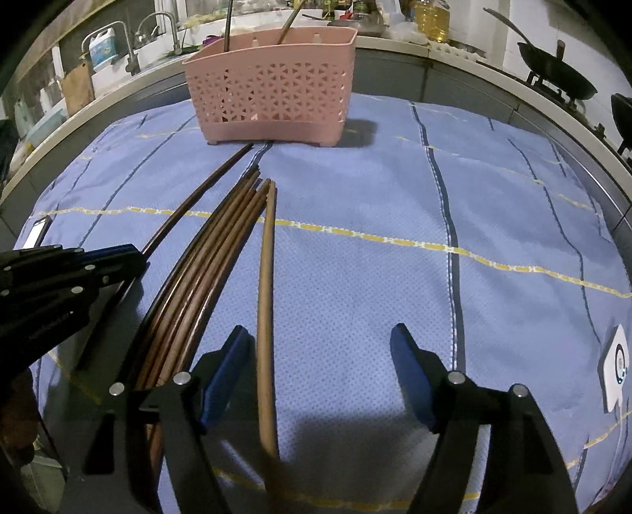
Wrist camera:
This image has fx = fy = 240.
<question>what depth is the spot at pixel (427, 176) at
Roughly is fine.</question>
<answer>19 cm</answer>
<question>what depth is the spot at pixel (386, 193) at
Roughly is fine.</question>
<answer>17 cm</answer>
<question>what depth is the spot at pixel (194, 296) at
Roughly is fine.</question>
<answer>13 cm</answer>
